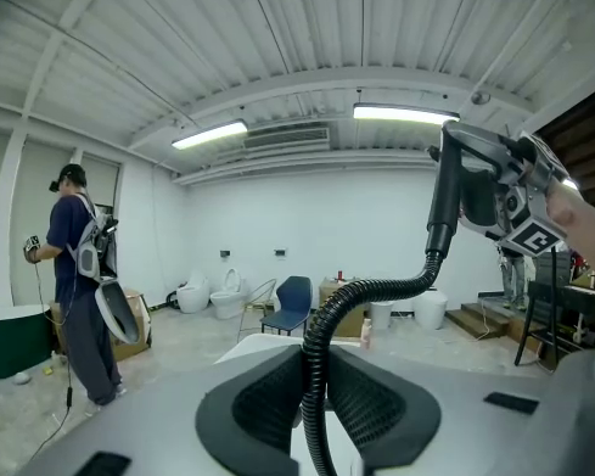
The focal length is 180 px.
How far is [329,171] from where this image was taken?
9.865 ft

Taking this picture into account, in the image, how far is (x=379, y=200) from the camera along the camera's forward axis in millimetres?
2788

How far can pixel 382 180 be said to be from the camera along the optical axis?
2.786 metres

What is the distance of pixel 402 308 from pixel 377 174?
7.389 ft

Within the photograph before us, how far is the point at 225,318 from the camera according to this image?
2685 mm

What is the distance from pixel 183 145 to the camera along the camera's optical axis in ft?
7.296

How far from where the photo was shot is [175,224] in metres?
3.463

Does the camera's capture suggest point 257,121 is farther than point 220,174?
No

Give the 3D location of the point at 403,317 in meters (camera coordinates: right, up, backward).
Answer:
(1.686, -1.247, -2.473)

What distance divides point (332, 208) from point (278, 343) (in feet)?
7.784

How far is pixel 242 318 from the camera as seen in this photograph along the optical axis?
269.0 centimetres

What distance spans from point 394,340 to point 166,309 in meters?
3.815

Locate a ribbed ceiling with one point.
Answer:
(292, 17)

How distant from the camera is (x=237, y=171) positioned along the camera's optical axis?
3.038 m

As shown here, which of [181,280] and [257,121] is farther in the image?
[181,280]

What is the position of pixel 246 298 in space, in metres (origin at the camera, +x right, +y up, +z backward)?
(-0.934, -1.086, -3.147)

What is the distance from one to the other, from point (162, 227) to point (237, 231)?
151.7 cm

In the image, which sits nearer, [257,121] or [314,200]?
[257,121]
